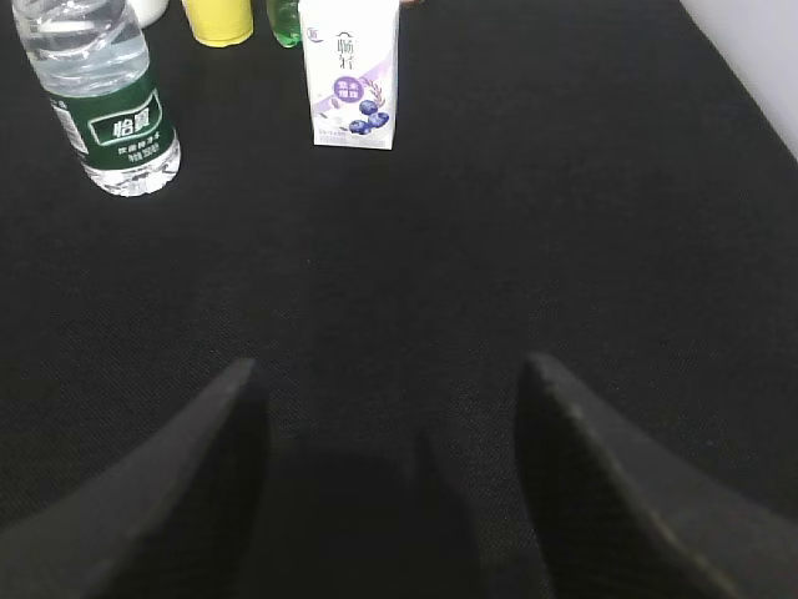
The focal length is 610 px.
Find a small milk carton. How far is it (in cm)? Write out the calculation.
Pixel: (352, 74)
Opposite edges: (306, 75), (397, 75)
Apparent span = 397 - 306 = 91 px
Actual span: about 5.3 cm
Distance = focal length * actual span / apparent span = 610 * 5.3 / 91 = 35.5 cm
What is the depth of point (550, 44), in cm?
46.1
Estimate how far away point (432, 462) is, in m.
0.261
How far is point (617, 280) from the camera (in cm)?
32.3
